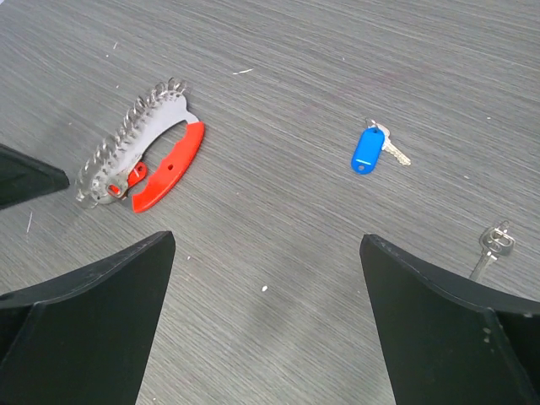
Comparing pixel column 23, row 357 and pixel column 183, row 164, the smaller distance from the camera belongs to pixel column 23, row 357.
In the real scene, pixel column 183, row 164 and pixel column 242, row 60 are separated by 0.14 m, point to point.
Between pixel column 470, row 294 and pixel column 139, row 210, the one more in the foreground is pixel column 470, row 294.
Measured point to point, pixel column 499, row 105 and pixel column 23, row 357 are 0.38 m apart.
Relative to the camera, pixel column 242, row 60 sits at a depth of 0.38 m.
The camera sees pixel column 499, row 105 at a depth of 0.31 m.
